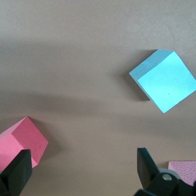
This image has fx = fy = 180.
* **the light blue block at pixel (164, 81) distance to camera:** 23.2 cm
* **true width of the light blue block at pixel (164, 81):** 6.1 cm
